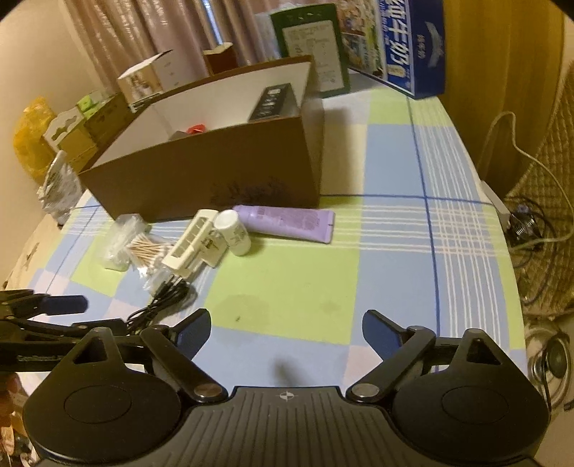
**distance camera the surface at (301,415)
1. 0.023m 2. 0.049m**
2

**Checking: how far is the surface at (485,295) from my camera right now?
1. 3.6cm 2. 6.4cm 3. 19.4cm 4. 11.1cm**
3

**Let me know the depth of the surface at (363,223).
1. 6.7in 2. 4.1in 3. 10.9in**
3

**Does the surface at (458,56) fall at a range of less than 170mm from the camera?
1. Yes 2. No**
2

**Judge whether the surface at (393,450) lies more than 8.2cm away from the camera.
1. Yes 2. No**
2

